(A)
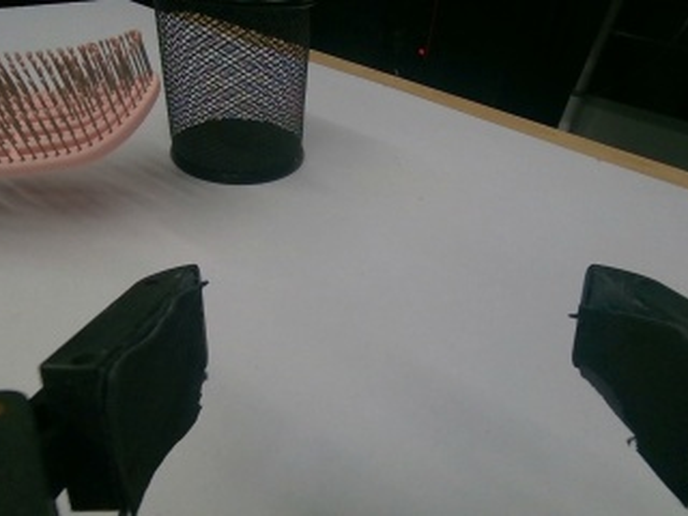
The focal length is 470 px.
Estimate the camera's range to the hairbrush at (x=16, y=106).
20.7 centimetres.
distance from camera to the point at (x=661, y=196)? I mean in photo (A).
32.1 centimetres.
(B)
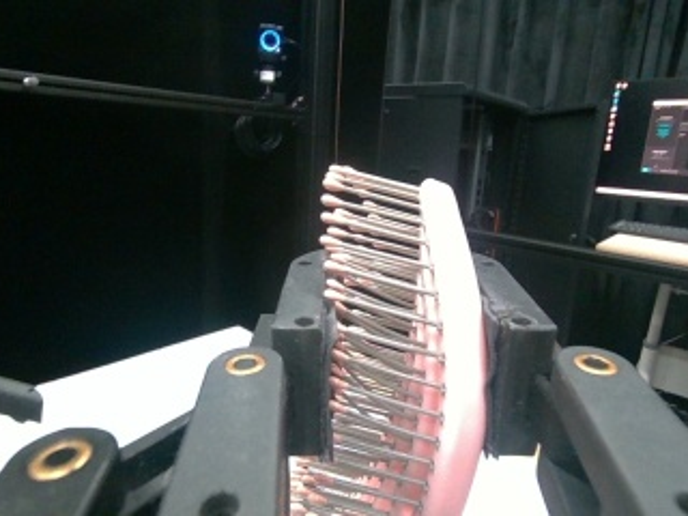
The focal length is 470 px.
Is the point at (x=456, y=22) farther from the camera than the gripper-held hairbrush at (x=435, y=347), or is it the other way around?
The point at (x=456, y=22).
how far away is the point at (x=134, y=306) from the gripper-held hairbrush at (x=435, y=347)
135.2 centimetres.
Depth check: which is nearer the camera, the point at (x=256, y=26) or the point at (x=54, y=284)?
The point at (x=54, y=284).
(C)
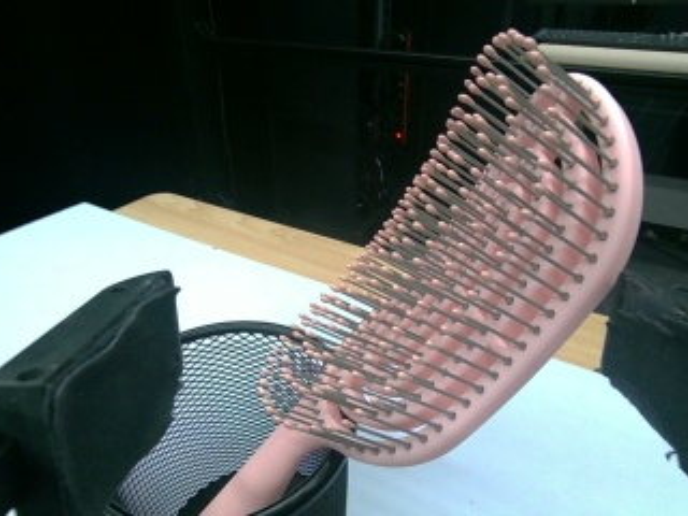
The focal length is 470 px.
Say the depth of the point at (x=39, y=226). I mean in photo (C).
47.5 centimetres.
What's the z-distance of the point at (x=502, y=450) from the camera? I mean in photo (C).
25.1 centimetres.
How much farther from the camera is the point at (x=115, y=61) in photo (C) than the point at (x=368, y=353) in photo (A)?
100.8 centimetres.
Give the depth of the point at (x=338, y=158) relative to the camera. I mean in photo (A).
31.6 centimetres.
